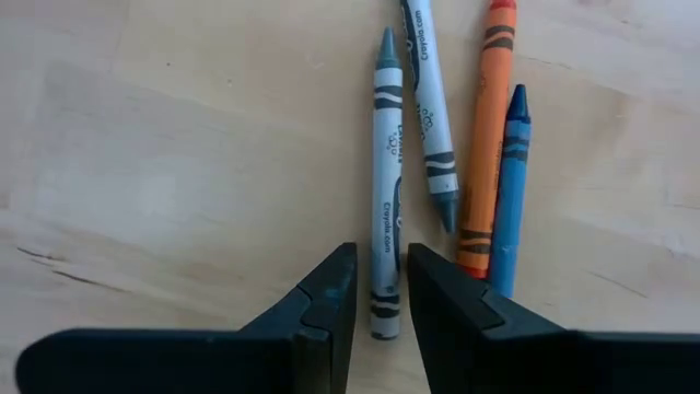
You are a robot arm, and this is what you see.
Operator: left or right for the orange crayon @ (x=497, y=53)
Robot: It's right for the orange crayon @ (x=497, y=53).
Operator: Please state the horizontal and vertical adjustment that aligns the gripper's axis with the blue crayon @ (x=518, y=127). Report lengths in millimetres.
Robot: It's 38 mm to the right and 40 mm up in the gripper's frame.
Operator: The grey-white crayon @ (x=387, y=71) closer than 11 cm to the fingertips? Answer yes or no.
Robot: Yes.
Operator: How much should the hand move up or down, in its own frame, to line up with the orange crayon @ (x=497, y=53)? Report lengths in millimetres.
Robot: It's 60 mm up.
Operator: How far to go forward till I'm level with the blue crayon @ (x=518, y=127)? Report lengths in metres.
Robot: 0.006 m more.
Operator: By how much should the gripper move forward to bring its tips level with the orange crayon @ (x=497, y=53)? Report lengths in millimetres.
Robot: 13 mm.
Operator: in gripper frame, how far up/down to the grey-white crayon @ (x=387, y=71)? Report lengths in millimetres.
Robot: It's 55 mm up in the gripper's frame.
